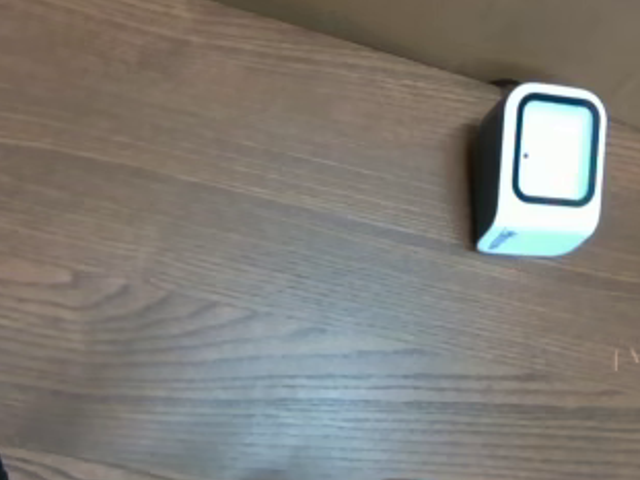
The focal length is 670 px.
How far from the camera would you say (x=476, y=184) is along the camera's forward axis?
22.47 inches

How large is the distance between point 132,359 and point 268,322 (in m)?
0.10

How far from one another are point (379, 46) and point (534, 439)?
361 millimetres

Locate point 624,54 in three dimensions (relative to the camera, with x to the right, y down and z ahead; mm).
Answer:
(257, -156, 551)

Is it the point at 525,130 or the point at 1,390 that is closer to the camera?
the point at 1,390

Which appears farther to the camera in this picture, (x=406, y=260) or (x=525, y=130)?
(x=406, y=260)

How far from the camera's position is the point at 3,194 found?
1.613 feet

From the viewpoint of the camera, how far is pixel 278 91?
565mm

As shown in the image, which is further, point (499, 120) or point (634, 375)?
point (634, 375)

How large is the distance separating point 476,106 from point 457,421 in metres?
0.28

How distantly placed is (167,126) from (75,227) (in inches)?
4.20

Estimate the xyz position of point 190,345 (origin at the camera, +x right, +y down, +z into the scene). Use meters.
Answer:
(-0.093, 0.076, 0.486)

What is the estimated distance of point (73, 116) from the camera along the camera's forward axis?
520mm

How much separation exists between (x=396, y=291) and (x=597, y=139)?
200mm

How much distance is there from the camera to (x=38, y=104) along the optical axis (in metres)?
0.52

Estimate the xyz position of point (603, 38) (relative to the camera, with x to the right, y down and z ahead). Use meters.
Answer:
(0.234, -0.166, 0.540)

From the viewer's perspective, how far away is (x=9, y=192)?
0.49 meters

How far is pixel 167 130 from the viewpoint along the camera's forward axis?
0.53m

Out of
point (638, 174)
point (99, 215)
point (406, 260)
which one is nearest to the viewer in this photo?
point (99, 215)

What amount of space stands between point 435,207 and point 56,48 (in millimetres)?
329

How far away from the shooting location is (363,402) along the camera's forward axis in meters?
0.50

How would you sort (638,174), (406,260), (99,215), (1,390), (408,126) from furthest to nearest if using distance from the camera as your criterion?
(638,174) → (408,126) → (406,260) → (99,215) → (1,390)

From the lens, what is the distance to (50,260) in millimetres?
484
